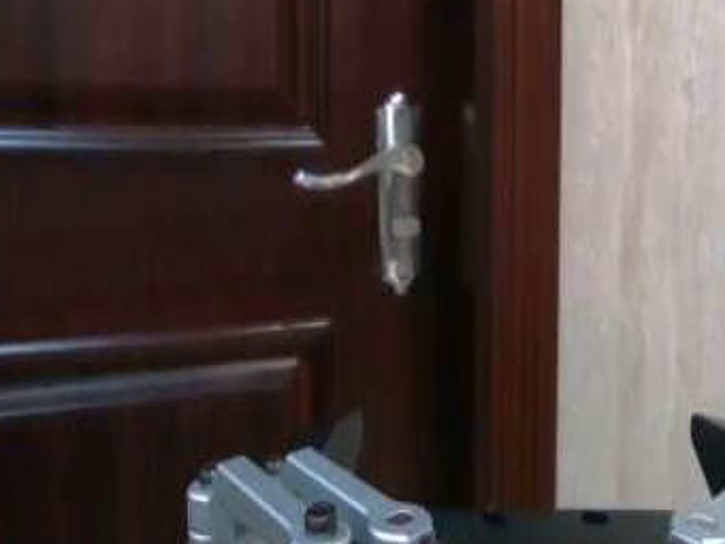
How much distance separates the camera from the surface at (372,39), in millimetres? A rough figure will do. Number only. 650
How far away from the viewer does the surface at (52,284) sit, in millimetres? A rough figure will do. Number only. 636
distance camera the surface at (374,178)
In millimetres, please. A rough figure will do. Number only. 660
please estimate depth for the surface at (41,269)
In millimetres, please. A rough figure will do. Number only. 634
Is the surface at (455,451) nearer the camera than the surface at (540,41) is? no
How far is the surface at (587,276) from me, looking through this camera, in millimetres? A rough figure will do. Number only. 611
